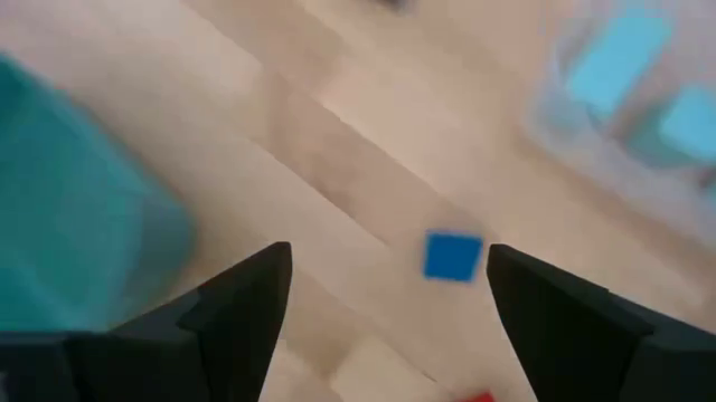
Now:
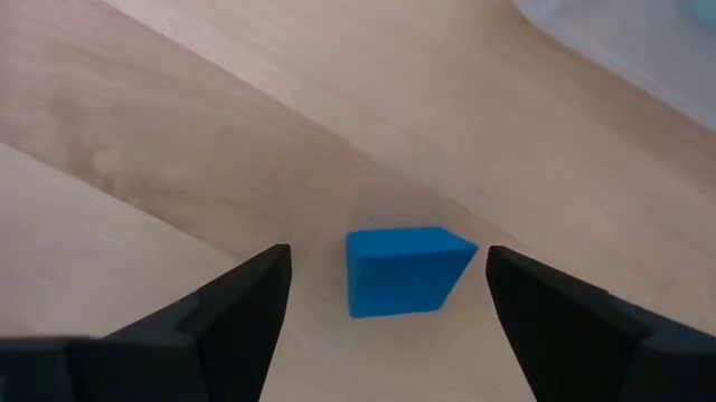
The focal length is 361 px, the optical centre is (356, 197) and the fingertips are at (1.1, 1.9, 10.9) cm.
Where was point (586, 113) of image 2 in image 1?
[558, 188]
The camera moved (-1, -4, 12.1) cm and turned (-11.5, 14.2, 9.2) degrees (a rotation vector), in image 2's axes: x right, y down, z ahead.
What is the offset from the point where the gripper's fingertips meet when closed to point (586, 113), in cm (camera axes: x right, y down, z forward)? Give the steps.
In image 1: (558, 188)
Lens distortion: small
Without the rotation = (558, 188) rotated by (11.5, -14.2, -9.2) degrees = (448, 95)
Disparity in x = 448 − 586 = -138 px
Pixels from centre = 448 − 356 = 92 px
Depth = (focal length × move right − pixels from centre × move ahead) ÷ disparity = (361 × (-1) − 92 × 12.1) ÷ (-138) = (-361 − 1113.2) ÷ (-138) = -1474.2 ÷ (-138) = 10.7 cm
Right of the camera = (x − centre x) × depth ÷ focal length = (586 − 356) × 10.7 ÷ 361 = 6.8 cm
Down from the camera = (y − centre y) × depth ÷ focal length = (113 − 197) × 10.7 ÷ 361 = -2.5 cm
From the fingertips = (right, down, depth) − fingertips = (6.8, -2.5, 10.7) − (1.1, 1.9, 10.9) = (5.7, -4.4, -0.2) cm
Between the fingers? no
